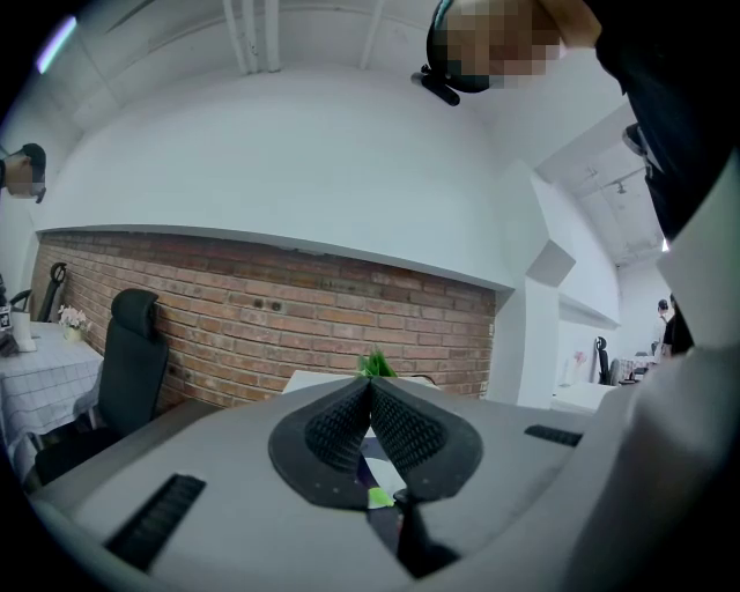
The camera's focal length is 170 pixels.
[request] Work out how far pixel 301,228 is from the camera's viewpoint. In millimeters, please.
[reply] Approximately 527 millimeters.
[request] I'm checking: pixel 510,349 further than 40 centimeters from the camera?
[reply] Yes.
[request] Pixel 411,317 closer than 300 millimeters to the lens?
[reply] No.
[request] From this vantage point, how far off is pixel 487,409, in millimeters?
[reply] Approximately 60 millimeters.
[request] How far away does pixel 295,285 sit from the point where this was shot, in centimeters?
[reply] Approximately 62.3 centimeters.
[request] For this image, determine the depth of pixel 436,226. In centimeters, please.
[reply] Approximately 64.8 centimeters.
